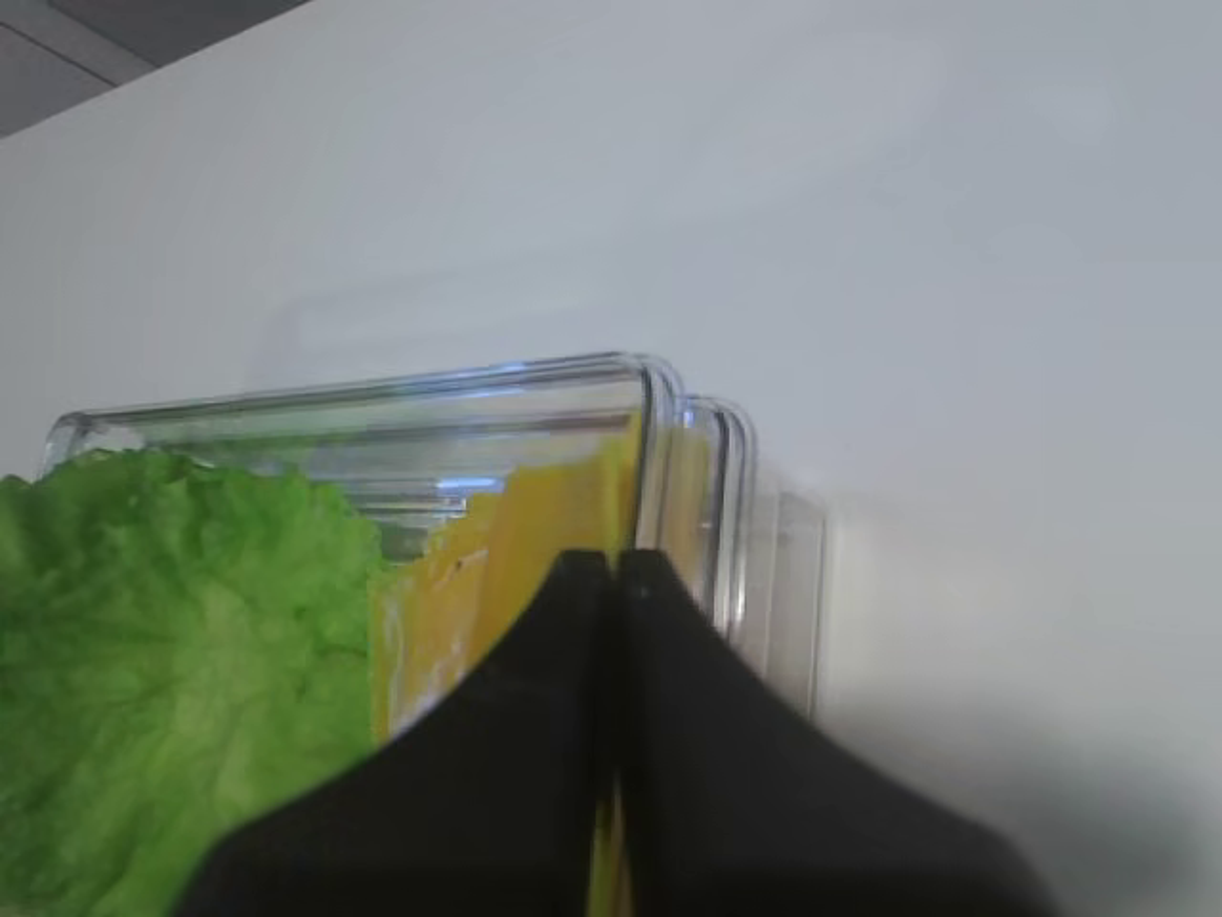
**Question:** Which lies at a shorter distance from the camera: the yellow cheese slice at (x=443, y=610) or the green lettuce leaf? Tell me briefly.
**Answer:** The yellow cheese slice is nearer.

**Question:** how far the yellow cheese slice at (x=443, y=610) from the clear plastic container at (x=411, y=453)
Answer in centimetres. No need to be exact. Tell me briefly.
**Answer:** Somewhere around 4 centimetres.

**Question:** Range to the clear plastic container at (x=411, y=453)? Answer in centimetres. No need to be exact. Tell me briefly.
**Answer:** 22 centimetres from the camera.

